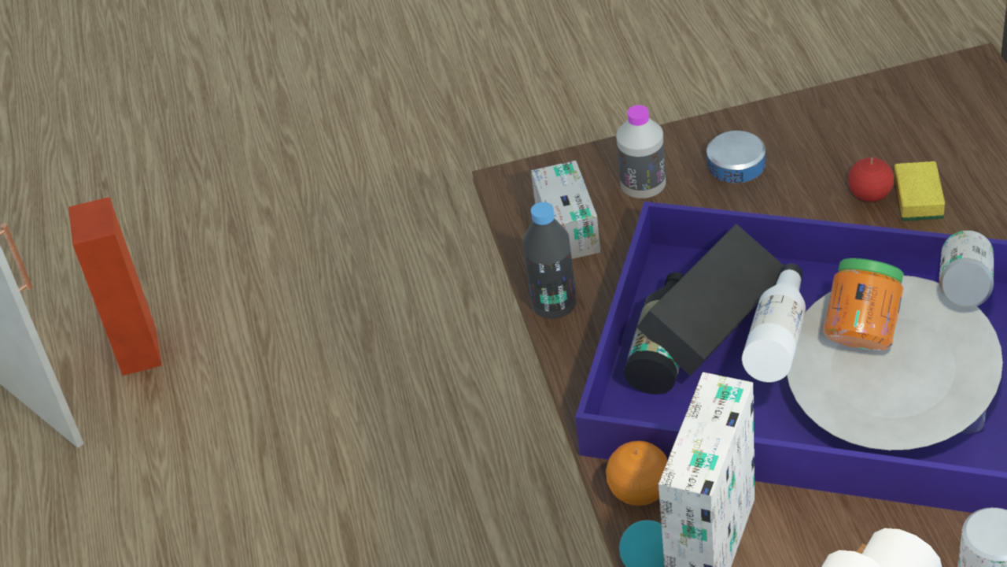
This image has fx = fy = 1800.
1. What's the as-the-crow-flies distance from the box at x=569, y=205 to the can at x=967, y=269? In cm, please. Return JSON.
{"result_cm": 57}
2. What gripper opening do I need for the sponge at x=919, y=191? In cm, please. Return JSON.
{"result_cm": 6}
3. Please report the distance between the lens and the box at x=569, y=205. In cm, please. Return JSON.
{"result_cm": 253}
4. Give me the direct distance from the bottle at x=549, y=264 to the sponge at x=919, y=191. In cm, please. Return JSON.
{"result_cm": 55}
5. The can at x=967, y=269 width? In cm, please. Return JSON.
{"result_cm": 6}
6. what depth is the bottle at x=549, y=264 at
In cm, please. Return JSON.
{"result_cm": 240}
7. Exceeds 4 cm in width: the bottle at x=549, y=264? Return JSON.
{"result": true}
